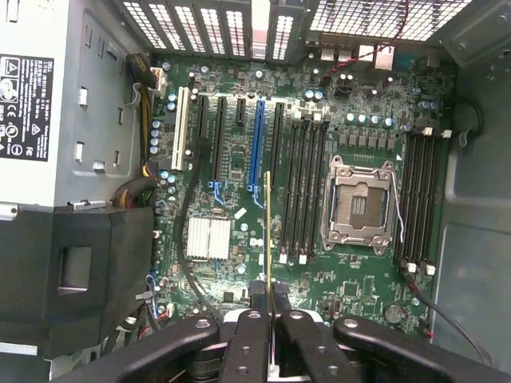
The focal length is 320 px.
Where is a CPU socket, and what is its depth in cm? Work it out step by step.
Location: (359, 199)
Endpoints: (355, 244), (362, 167)
Size in pixels = √((362 − 355)² + (244 − 167)²) = 77 px
Actual size ≈ 8.3 cm
Depth = focal length × actual size / size in pixels = 320 × 8.3 / 77 = 34.5 cm
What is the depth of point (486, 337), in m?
0.27
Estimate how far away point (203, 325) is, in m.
0.10
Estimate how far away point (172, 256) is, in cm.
34.4
